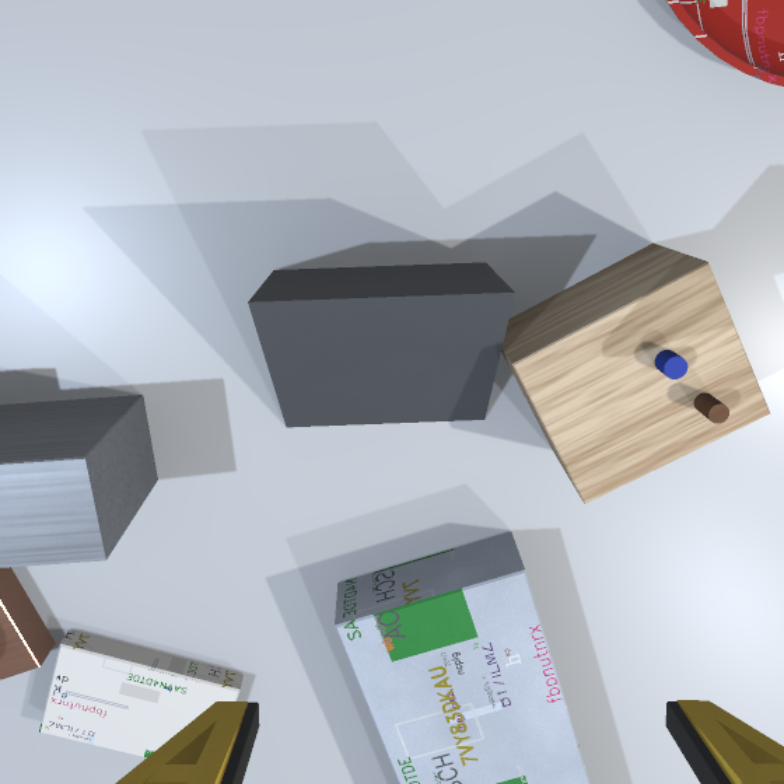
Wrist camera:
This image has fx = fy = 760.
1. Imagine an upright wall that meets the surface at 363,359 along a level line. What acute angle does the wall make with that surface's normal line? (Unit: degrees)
44 degrees
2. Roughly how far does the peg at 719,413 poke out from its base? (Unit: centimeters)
1.1 cm
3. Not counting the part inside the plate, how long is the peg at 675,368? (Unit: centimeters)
0.8 cm
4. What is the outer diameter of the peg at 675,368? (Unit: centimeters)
0.7 cm
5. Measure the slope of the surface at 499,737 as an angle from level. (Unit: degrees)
0 degrees
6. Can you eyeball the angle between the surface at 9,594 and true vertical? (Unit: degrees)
0 degrees
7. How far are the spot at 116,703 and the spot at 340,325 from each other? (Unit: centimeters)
20.3 cm
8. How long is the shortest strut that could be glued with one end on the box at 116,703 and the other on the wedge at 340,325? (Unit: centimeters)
11.6 cm
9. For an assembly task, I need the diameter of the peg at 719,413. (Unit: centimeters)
0.7 cm
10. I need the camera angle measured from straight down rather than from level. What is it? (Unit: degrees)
18 degrees
